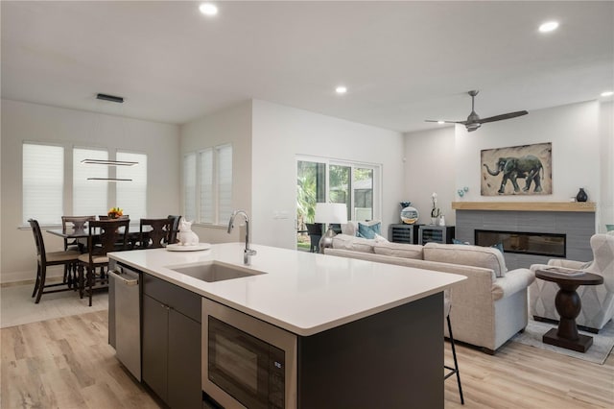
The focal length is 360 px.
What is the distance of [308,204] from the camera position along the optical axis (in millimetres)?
6180

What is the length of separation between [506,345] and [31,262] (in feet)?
21.5

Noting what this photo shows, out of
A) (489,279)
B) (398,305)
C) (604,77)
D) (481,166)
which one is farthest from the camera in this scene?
(481,166)

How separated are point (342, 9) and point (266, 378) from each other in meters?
2.66

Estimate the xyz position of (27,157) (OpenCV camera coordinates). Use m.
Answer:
(-4.32, -0.72, 5.59)

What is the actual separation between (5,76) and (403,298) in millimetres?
5268

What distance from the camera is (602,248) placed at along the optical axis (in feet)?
10.4

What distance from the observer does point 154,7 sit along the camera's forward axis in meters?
2.80

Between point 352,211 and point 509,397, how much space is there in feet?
16.4

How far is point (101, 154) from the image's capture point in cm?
627

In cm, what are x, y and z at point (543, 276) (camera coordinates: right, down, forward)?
(205, 63, 313)

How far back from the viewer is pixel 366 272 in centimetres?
201

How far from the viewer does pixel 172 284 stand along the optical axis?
76.5 inches

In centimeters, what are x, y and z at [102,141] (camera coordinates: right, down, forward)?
(-352, -108, 622)

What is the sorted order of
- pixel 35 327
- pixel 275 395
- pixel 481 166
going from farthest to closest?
1. pixel 481 166
2. pixel 35 327
3. pixel 275 395

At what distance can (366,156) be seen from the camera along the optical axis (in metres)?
7.06

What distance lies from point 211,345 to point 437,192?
21.9 feet

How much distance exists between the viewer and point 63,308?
14.0ft

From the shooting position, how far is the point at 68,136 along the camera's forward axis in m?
5.91

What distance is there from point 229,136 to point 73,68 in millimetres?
2216

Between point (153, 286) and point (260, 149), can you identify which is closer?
point (153, 286)

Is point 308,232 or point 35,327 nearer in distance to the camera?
point 35,327

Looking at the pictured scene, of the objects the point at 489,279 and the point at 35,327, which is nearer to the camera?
the point at 489,279
